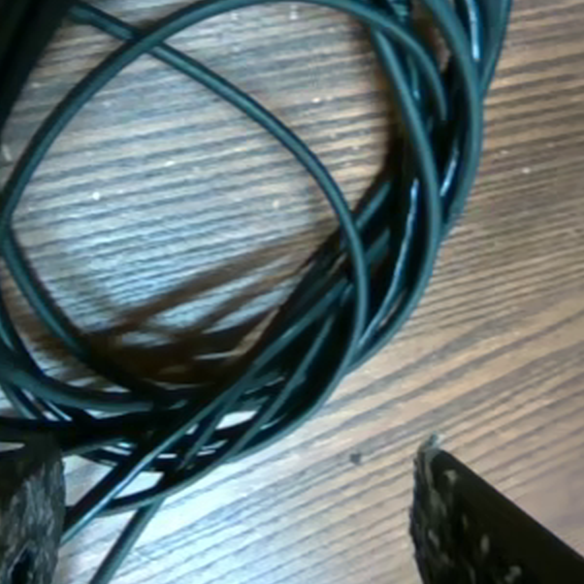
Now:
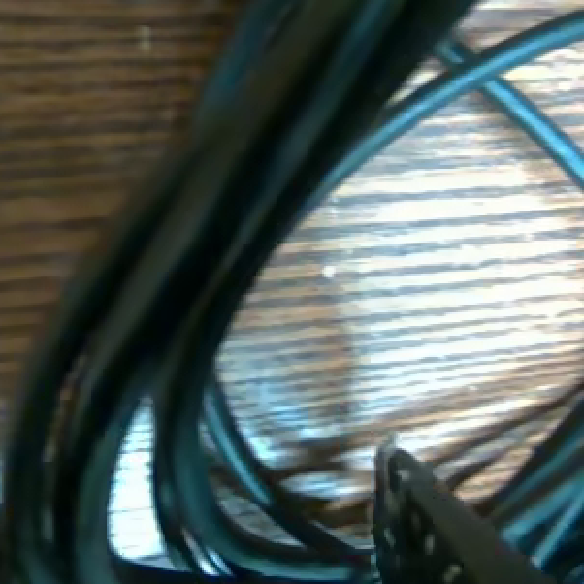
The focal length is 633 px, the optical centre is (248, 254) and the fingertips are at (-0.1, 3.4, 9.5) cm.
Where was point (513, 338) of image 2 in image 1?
[251, 228]
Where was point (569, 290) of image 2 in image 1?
[283, 189]
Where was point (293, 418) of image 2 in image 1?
[101, 302]
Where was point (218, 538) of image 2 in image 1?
[58, 389]
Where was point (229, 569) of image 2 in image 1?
[67, 414]
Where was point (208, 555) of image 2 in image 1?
[48, 407]
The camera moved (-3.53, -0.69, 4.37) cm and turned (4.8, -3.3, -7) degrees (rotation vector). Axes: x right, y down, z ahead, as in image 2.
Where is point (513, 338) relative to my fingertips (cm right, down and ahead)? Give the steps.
In image 1: (251, 228)
Lens distortion: small
Without the rotation = (251, 228) rotated by (-4.8, 3.3, 7) degrees = (287, 284)
Shift in x = 287 - 513 = -226 px
Pixels from centre = 287 - 248 = 39 px
Depth = (focal length * move right - pixels from centre * move ahead) / shift = (633 * (-3.53) - 39 * 4.37) / (-226) = (-2234.49 - 170.43) / (-226) = -2404.92 / (-226) = 10.6 cm
Right of the camera = (x - centre x) * depth / focal length = (513 - 248) * 10.6 / 633 = 4.4 cm
Down from the camera = (y - centre y) * depth / focal length = (338 - 254) * 10.6 / 633 = 1.4 cm
Offset = (right, down, depth) - fingertips = (4.4, 1.4, 10.6) - (-0.1, 3.4, 9.5) = (4.5, -2.0, 1.1) cm
Would closing now pinch that exact spot? no
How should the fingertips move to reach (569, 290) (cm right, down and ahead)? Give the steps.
In image 1: (283, 189)
Lens distortion: small
Without the rotation = (283, 189) rotated by (-4.8, 3.3, 7) degrees = (324, 249)
Shift in x = 324 - 569 = -245 px
Pixels from centre = 324 - 248 = 76 px
Depth = (focal length * move right - pixels from centre * move ahead) / shift = (633 * (-3.53) - 76 * 4.37) / (-245) = (-2234.49 - 332.12) / (-245) = -2566.61 / (-245) = 10.5 cm
Right of the camera = (x - centre x) * depth / focal length = (569 - 248) * 10.5 / 633 = 5.3 cm
Down from the camera = (y - centre y) * depth / focal length = (290 - 254) * 10.5 / 633 = 0.6 cm
Offset = (right, down, depth) - fingertips = (5.3, 0.6, 10.5) - (-0.1, 3.4, 9.5) = (5.4, -2.8, 1.0) cm
Would closing now pinch that exact spot? no
